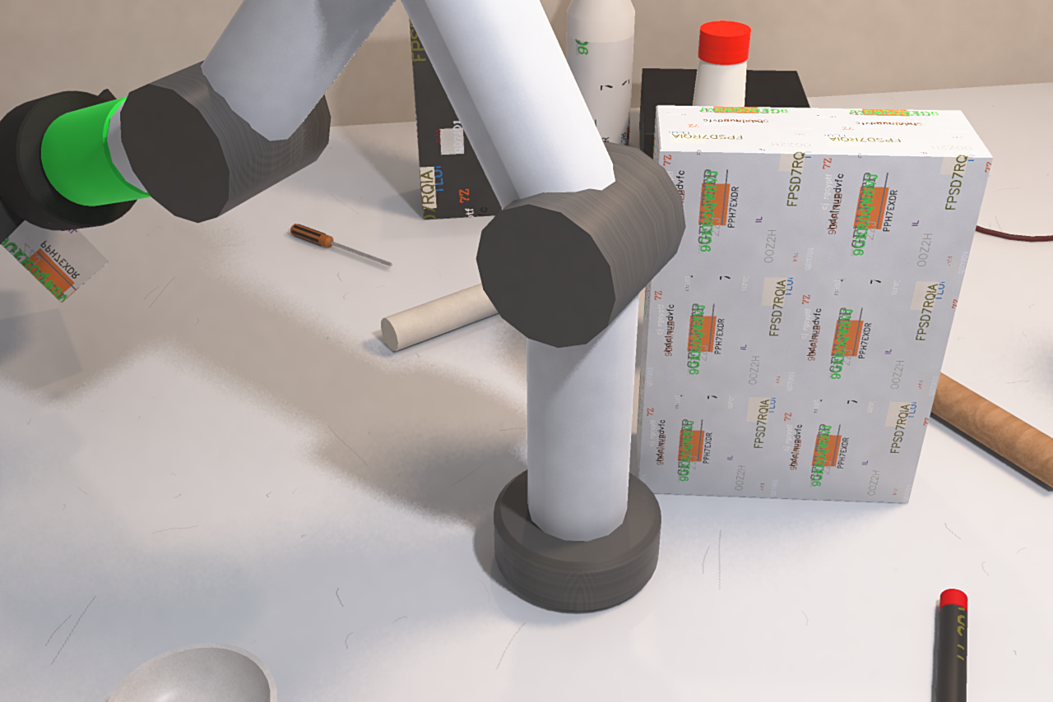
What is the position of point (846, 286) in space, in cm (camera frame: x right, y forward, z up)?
(16.6, 57.1, 3.3)

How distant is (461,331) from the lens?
2.652ft

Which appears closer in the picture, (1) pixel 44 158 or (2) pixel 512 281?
(2) pixel 512 281

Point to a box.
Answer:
[804, 298]

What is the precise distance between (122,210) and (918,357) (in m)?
0.467

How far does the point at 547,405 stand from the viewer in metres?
0.533

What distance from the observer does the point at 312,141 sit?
0.558 metres

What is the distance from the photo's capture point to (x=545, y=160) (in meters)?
0.469

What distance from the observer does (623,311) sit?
0.506m

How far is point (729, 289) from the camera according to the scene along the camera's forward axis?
576mm

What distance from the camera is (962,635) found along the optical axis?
0.549 meters

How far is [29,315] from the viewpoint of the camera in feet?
2.730

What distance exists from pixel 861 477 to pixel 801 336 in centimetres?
10.7

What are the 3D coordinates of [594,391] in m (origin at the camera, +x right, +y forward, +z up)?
(0.032, 0.522, -0.019)

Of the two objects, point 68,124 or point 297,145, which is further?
point 68,124

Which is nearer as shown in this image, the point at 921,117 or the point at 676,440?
the point at 921,117

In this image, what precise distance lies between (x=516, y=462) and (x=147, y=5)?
2.097ft

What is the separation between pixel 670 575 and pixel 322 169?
1.960ft
